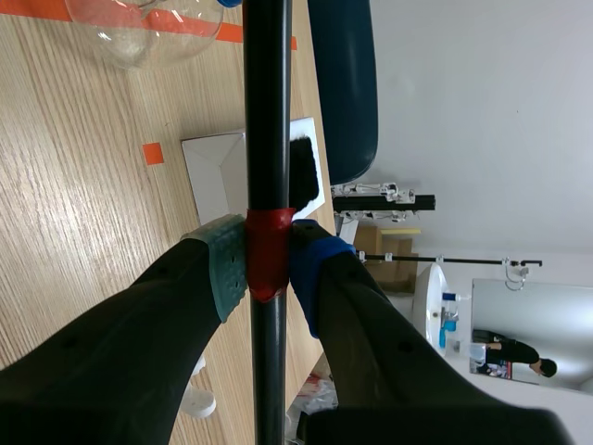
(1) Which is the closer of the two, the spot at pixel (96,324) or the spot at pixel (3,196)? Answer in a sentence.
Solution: Weighing the spot at pixel (96,324) against the spot at pixel (3,196) for camera distance, the nearer is the spot at pixel (96,324).
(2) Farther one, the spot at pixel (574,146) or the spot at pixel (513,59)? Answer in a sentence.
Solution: In terms of distance to the camera, between the spot at pixel (574,146) and the spot at pixel (513,59) the larger belongs to the spot at pixel (574,146).
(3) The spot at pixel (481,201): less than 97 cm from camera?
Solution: no
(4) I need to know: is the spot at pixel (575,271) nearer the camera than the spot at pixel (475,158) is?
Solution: no
